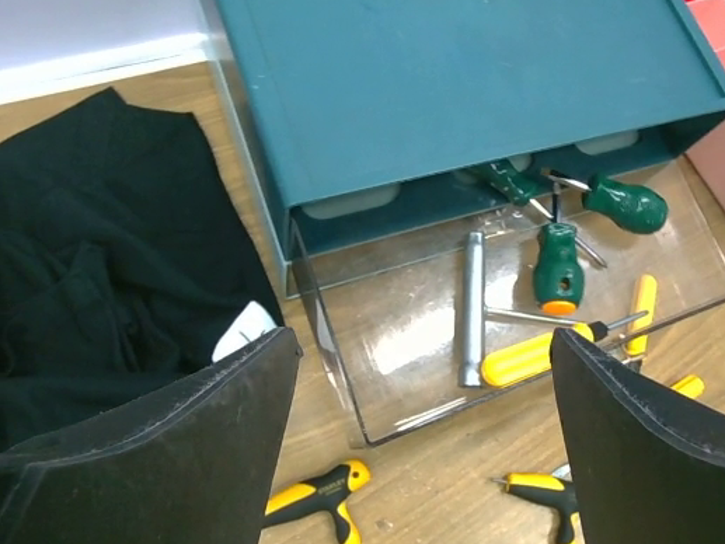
distance left right from fingers to the green screwdriver at (634, 208)? Round it. Right by 14 cm.
to reach the black cloth at (126, 264) do the jaws go right? Write 1 for yes and 0 for no. 0
How far forward of the tool tip is the green screwdriver at (634, 208), along the tool axis? Round it. 20 cm.
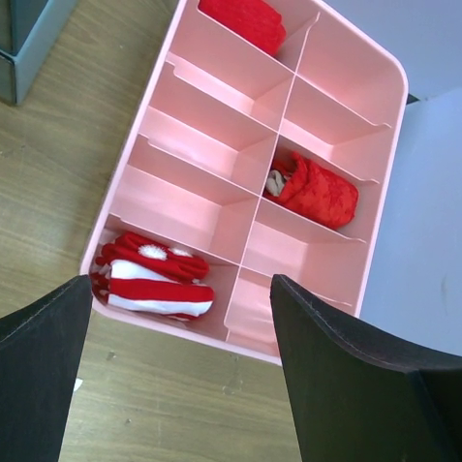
distance left right from fingers to the pink tray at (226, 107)? Round it. Right by 3 cm.
How far forward of the tool tip is the pink tray, along the tool axis? Round it. 20 cm.
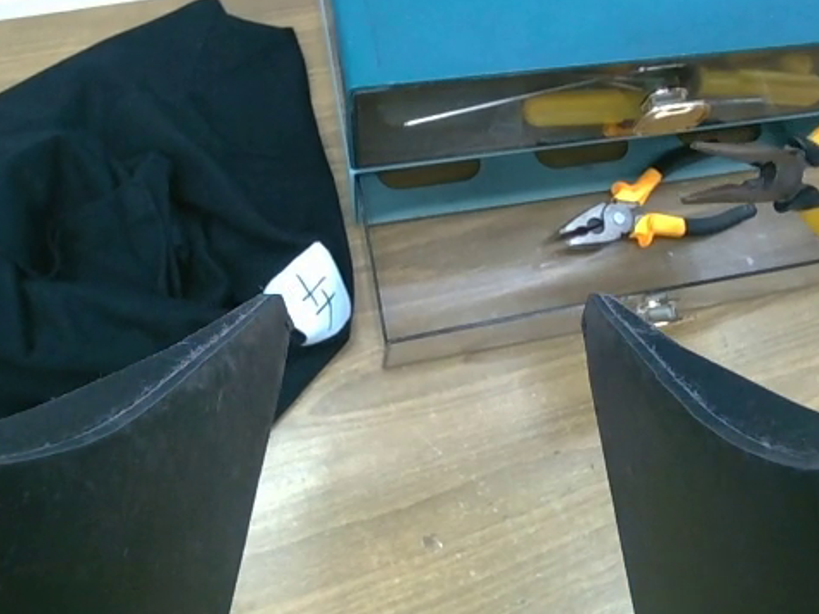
distance left right from fingers to the white tag? Round it. Left by 7 cm.
How far forward of the tool tip is the white tag, along the tool axis? Round it. 13 cm.
